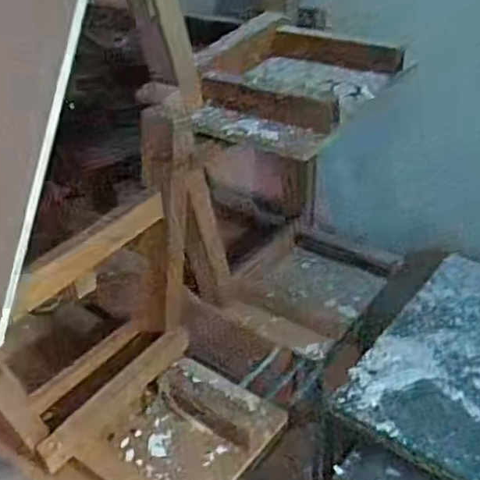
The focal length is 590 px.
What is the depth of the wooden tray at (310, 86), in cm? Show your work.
Edges: (195, 54), (365, 103)
Actual size ≈ 24.4 cm
Size in the image = √((365 - 195)² + (103 - 54)²) = 177 px
Distance = focal length · actual size / size in the image = 590 · 24.4 / 177 = 81.3 cm
